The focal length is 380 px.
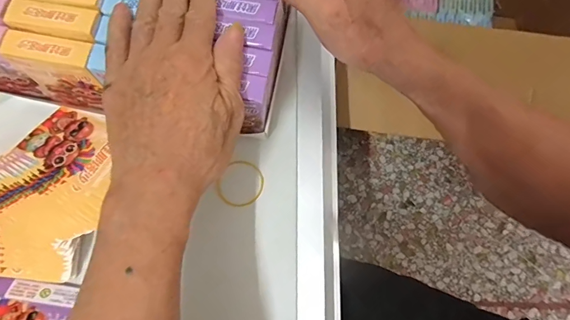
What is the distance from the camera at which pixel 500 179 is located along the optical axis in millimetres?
310

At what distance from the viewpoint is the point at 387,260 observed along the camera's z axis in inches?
38.89

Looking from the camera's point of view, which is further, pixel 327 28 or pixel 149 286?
pixel 327 28

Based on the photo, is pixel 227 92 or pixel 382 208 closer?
pixel 227 92

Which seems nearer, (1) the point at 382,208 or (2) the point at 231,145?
(2) the point at 231,145

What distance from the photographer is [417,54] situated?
0.28 metres

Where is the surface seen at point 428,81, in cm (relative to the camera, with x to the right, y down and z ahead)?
(10.7, -5.9, 28.4)

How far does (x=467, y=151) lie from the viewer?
30.6 centimetres

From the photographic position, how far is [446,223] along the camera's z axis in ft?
3.30

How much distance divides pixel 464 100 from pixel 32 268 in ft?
1.25

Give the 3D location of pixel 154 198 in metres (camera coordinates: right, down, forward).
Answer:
(-0.074, 0.022, 0.217)

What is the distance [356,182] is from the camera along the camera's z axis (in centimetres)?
102.1

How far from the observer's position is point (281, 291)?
0.33m

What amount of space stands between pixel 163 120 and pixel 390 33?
16.8 cm

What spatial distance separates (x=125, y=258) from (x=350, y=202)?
0.85 meters

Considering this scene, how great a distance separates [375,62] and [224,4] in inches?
4.77

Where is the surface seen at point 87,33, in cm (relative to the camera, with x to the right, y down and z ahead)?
(-14.4, -9.2, 27.7)

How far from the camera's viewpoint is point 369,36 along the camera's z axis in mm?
268

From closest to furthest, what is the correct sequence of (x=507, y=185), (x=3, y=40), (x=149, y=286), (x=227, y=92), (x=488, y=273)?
(x=149, y=286), (x=227, y=92), (x=3, y=40), (x=507, y=185), (x=488, y=273)

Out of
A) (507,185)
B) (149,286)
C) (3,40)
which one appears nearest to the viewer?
(149,286)

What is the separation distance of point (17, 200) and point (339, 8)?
0.30 m

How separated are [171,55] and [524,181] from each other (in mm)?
284

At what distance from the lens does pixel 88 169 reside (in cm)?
32.7
